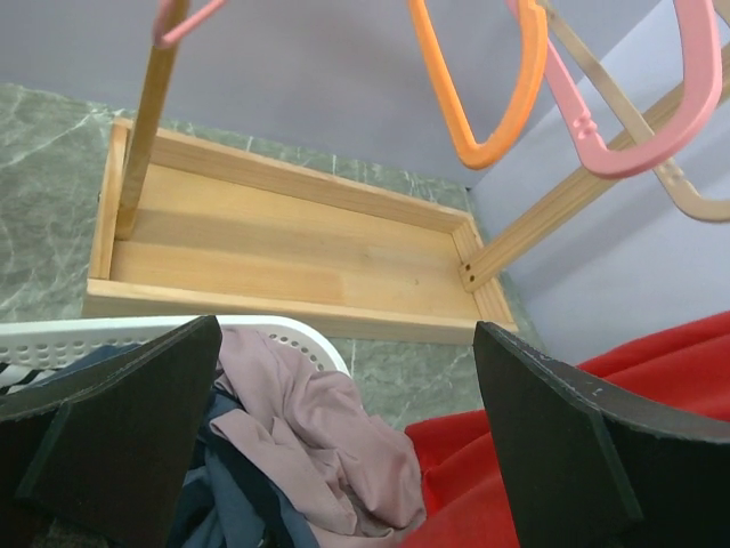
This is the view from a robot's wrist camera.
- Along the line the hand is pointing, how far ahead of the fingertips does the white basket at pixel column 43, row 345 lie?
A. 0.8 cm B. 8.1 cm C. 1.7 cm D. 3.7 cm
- B
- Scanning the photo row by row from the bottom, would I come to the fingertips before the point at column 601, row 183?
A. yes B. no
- A
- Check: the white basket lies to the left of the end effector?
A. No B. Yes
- B
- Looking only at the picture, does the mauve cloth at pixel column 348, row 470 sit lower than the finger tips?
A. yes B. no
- A
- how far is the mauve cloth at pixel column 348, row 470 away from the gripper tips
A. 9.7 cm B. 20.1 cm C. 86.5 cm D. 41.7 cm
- B
